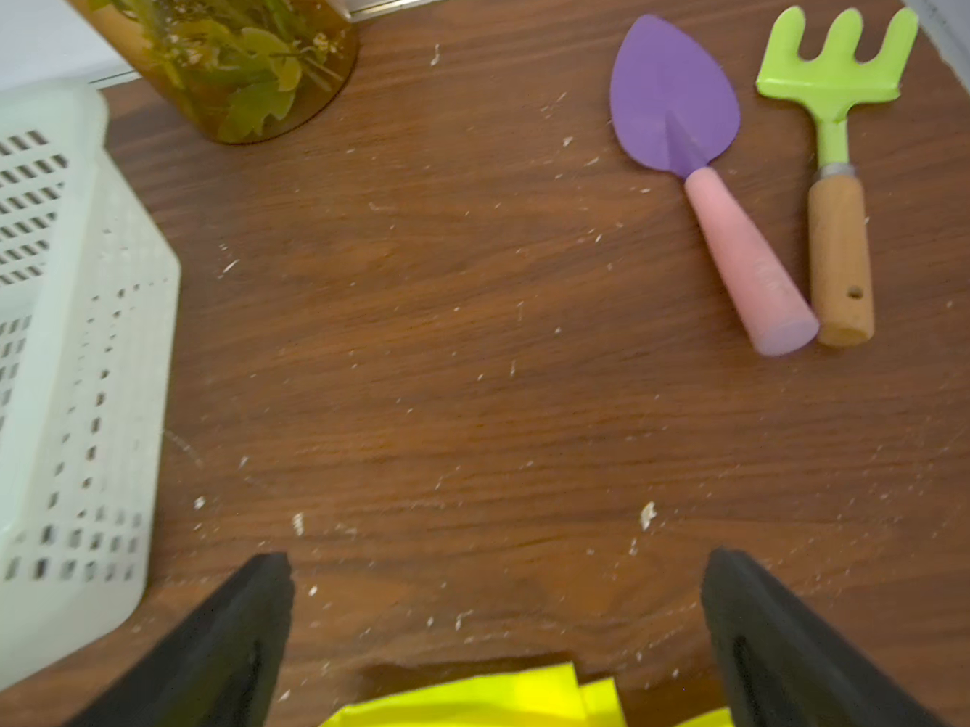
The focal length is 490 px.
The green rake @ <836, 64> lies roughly 32 centimeters from the fingertips.
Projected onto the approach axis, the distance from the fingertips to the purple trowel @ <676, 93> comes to 26 centimeters.
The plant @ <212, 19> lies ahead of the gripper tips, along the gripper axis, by 26 centimeters.
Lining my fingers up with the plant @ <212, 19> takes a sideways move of 16 centimeters left.
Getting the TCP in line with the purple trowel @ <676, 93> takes 12 centimeters right and 6 centimeters up.
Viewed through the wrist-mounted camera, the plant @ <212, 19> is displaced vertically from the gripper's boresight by 10 centimeters up.
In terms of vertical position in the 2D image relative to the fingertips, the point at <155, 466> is further up.
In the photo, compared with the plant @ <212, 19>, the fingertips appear lower.
